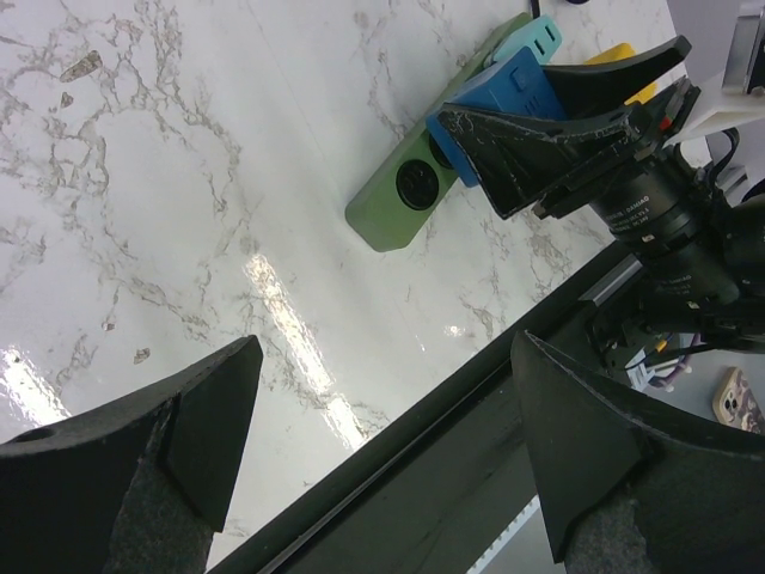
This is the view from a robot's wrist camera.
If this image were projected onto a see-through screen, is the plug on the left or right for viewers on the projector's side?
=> Right.
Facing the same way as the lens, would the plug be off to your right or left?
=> Right.
